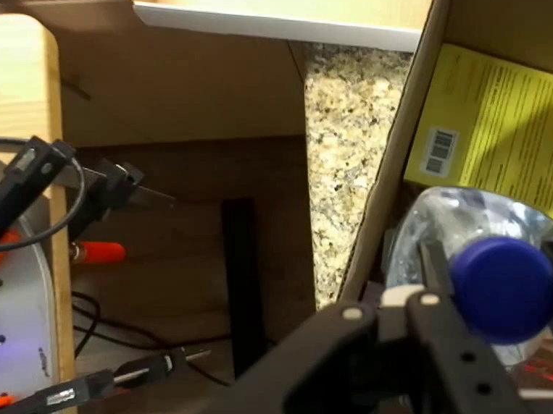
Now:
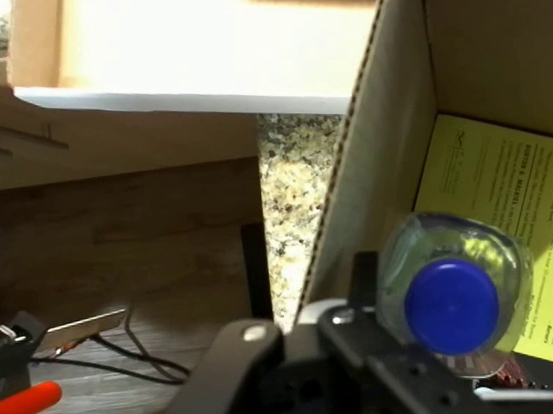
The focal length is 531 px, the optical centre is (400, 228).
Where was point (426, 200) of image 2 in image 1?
[432, 99]
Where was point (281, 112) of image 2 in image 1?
[327, 42]
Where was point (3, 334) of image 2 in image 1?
[121, 170]
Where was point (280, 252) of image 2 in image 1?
[318, 142]
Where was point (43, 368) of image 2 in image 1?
hidden
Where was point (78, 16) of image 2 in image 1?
out of view
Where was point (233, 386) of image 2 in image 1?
on the gripper
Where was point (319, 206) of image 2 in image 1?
[349, 110]
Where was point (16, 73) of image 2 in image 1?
out of view
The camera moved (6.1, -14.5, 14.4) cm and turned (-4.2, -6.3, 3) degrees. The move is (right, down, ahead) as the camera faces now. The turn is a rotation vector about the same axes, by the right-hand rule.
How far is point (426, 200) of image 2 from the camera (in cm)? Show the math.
In image 1: (432, 99)
Lens distortion: small
Corrected for the turn = (432, 99) rotated by (4.2, 6.3, -3) degrees = (484, 52)
Shift in y = 52 - 200 = -148 px
Pixels from centre = 52 - 228 = -176 px
Depth = (focal length · move down - pixels from centre · move ahead) / shift = (531 · (-14.5) - (-176) · 14.4) / (-148) = (-7699.5 - (-2534.4)) / (-148) = -5165.1 / (-148) = 34.9 cm
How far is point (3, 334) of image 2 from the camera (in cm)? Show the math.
In image 1: (121, 170)
Lens distortion: small
Corrected for the turn = (121, 170) rotated by (4.2, 6.3, -3) degrees = (186, 147)
Shift in y = 147 - 334 = -187 px
Pixels from centre = 147 - 228 = -81 px
Depth = (focal length · move down - pixels from centre · move ahead) / shift = (531 · (-14.5) - (-81) · 14.4) / (-187) = (-7699.5 - (-1166.4)) / (-187) = -6533.1 / (-187) = 34.9 cm
